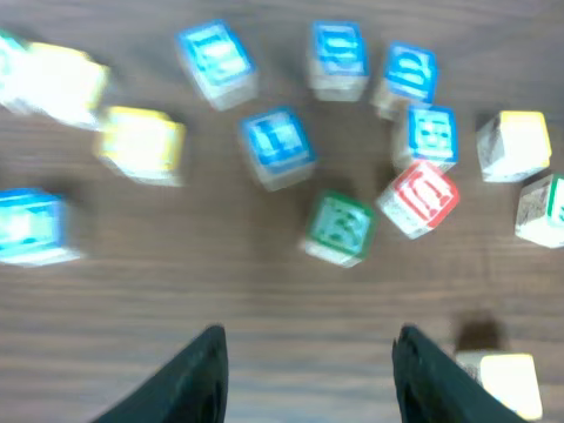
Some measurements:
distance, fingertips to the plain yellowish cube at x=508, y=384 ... 6 in
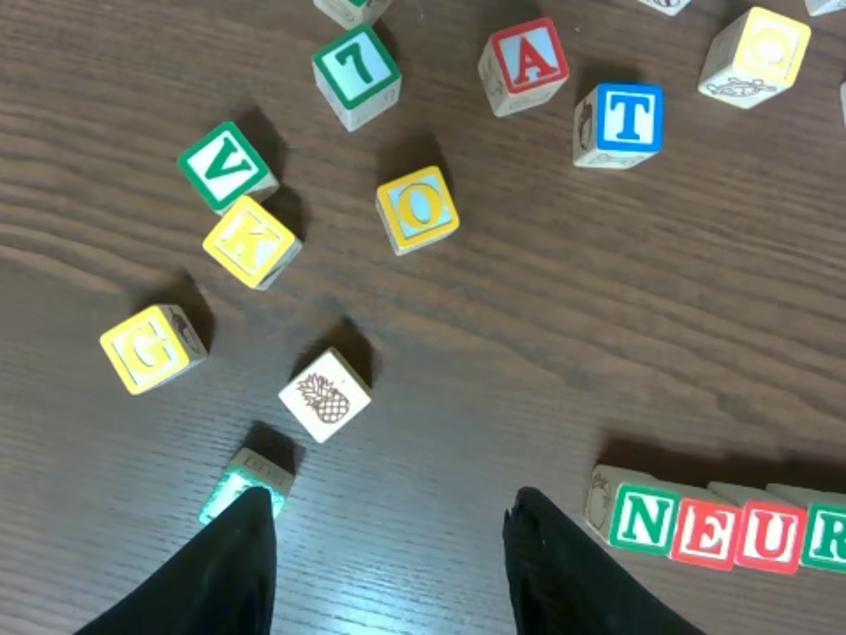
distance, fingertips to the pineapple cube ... 6 in
